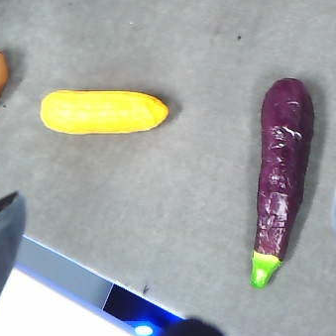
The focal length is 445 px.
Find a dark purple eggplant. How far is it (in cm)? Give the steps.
Location: (282, 168)
Endpoints: (278, 268), (289, 78)
Size in pixels = sqrt((289 - 278)^2 + (268 - 78)^2) = 190 px
Real size ≈ 15.2 cm
Depth = focal length * real size / size in pixels = 445 * 15.2 / 190 = 35.6 cm
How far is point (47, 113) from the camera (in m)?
0.44
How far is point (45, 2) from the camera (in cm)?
54.0
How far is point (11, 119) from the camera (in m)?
0.50
